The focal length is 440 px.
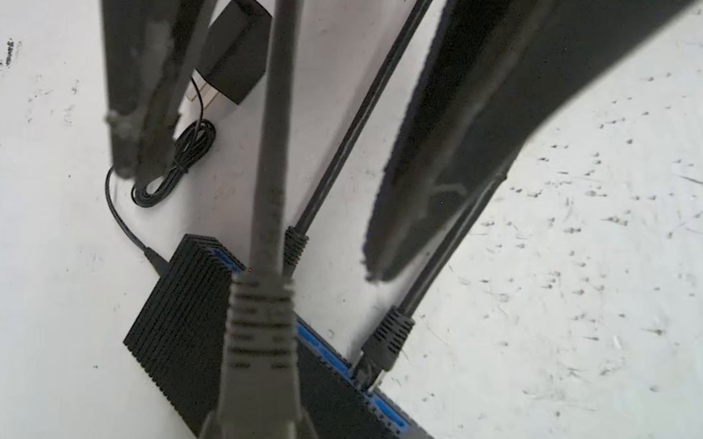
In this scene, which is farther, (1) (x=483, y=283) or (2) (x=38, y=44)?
(2) (x=38, y=44)

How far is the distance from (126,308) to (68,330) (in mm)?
53

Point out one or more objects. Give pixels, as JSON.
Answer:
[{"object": "grey cable plug", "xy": [258, 348]}]

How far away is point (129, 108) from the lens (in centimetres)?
5.6

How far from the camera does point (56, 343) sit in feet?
0.893

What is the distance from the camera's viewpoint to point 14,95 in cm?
32.9

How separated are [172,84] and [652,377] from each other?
18.9 cm

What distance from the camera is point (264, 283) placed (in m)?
0.075

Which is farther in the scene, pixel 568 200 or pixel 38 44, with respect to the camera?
pixel 38 44

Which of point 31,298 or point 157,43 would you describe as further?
point 31,298

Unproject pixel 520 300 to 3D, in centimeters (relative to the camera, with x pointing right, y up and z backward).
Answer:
(6.4, -2.9, -20.0)

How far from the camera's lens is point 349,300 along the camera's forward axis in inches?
8.60

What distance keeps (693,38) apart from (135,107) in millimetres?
216

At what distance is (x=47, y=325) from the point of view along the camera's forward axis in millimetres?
277

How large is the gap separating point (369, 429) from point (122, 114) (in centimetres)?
15.8

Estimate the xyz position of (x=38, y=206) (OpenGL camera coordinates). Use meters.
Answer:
(-0.240, 0.007, -0.298)

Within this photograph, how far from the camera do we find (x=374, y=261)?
0.074m

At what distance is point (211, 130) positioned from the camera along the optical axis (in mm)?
248
